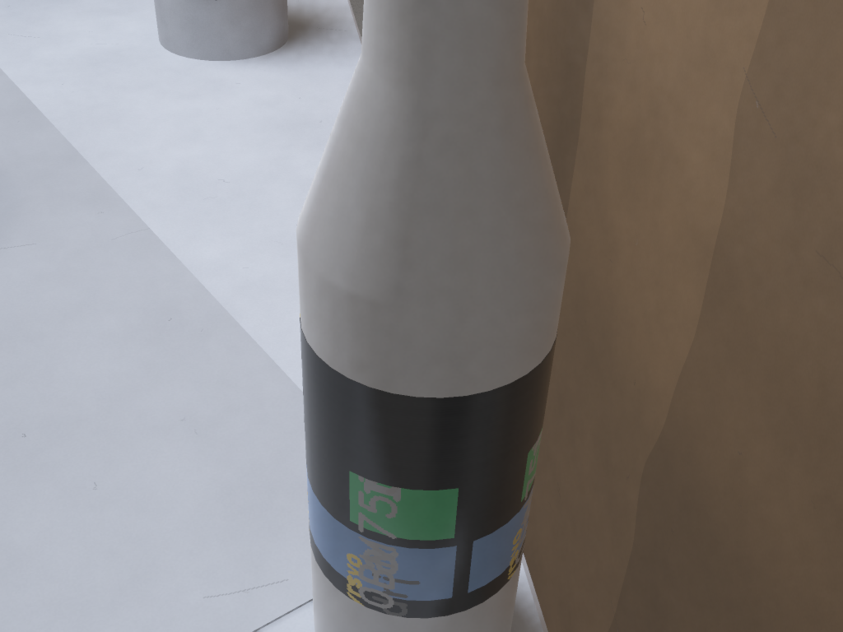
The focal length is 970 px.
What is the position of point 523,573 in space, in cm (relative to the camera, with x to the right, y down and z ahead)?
(3.3, 8.3, 31.1)

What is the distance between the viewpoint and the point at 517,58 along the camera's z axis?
181 millimetres

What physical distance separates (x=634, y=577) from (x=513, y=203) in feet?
1.500

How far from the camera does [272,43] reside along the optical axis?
64.6cm

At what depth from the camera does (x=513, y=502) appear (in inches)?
9.29

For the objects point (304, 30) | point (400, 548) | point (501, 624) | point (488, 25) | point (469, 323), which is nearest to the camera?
point (488, 25)

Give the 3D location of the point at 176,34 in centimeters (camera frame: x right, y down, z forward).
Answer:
(-15.9, -18.3, 63.0)

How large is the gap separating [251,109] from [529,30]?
0.845ft

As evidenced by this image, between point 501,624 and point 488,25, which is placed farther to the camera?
point 501,624

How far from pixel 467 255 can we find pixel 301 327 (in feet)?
0.167

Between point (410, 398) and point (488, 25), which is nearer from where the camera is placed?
point (488, 25)

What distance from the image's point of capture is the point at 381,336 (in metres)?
0.195

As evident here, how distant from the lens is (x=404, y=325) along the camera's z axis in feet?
0.631

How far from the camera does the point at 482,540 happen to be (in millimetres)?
236

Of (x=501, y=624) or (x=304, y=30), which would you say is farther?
(x=304, y=30)

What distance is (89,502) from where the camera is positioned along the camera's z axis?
0.327 m

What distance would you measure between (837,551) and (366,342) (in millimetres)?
259

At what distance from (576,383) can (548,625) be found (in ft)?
0.781

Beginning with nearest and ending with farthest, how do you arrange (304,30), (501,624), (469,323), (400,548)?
(469,323) → (400,548) → (501,624) → (304,30)

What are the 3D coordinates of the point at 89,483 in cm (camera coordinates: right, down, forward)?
(-11.4, 5.8, 33.3)

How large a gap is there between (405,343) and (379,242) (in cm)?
2.2

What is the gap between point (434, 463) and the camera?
214 millimetres

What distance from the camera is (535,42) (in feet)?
2.363
